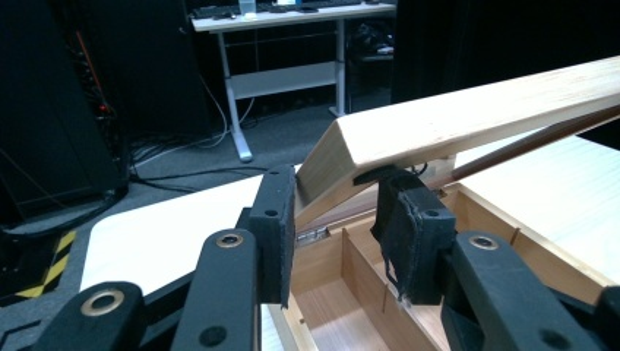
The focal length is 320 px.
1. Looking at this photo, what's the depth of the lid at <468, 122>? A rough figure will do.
~0.08 m
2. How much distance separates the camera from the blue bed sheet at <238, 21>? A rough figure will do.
not found
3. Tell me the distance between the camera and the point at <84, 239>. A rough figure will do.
~1.32 m
